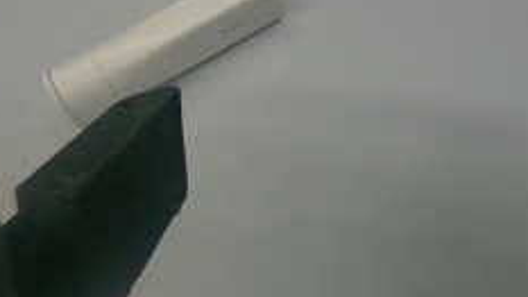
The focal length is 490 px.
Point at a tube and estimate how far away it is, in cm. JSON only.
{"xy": [166, 41], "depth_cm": 18.1}
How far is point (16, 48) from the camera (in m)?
0.219
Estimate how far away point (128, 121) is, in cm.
8.2
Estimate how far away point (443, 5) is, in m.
0.196
